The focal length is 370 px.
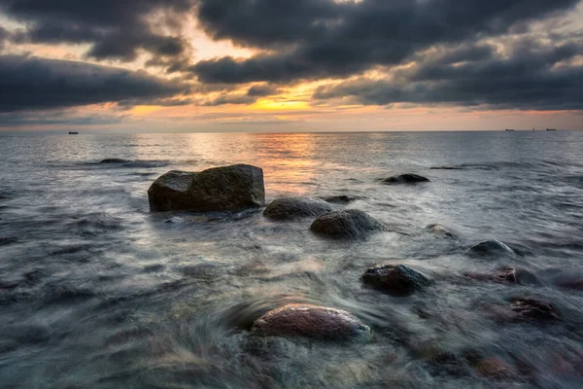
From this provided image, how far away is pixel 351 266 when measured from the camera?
607cm

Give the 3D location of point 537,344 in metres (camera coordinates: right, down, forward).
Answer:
(2.47, 1.50, 3.75)

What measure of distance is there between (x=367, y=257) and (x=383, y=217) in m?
3.83

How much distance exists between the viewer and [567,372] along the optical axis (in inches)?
132

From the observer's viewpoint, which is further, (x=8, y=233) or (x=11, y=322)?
(x=8, y=233)

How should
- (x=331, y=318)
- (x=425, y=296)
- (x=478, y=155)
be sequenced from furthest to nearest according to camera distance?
(x=478, y=155)
(x=425, y=296)
(x=331, y=318)

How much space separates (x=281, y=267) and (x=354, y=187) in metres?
10.9

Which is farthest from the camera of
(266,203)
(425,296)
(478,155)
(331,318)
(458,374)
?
(478,155)

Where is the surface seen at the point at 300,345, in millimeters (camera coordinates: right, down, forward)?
(89, 1458, 3615)

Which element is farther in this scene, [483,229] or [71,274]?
[483,229]

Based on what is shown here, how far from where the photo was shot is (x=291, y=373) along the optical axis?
10.9 feet

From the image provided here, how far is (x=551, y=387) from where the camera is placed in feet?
10.4

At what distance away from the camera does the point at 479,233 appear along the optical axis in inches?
335

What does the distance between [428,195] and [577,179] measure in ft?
37.5

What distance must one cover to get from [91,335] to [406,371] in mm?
3224

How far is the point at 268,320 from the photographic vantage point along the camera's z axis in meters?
3.99

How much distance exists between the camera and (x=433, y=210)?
1124 centimetres

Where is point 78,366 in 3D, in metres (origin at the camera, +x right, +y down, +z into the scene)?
(-1.97, 1.58, 3.46)

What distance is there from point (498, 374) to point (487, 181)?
698 inches

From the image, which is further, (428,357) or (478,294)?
(478,294)

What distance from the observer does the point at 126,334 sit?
13.2 feet

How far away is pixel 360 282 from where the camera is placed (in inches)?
213

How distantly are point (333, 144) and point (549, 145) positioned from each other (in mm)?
38300
